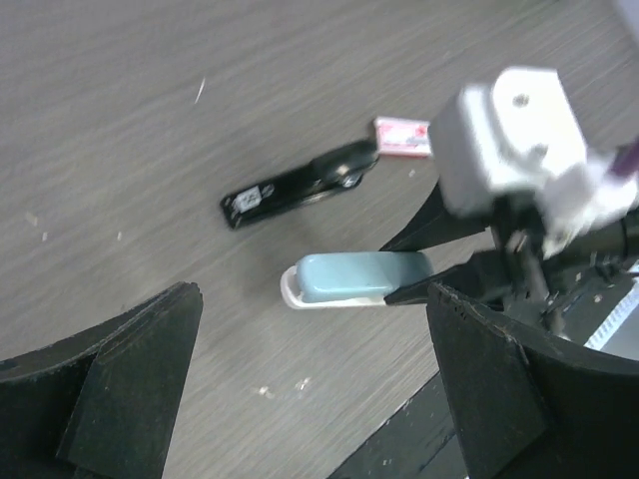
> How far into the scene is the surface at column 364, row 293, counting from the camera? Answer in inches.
About 10.3in
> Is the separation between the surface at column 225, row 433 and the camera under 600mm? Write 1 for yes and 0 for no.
1
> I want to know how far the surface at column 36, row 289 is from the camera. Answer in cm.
About 30.9cm
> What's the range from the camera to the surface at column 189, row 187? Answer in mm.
About 362mm
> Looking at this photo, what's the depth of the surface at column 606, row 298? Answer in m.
About 0.508m
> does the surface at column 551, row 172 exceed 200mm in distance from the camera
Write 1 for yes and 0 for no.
0
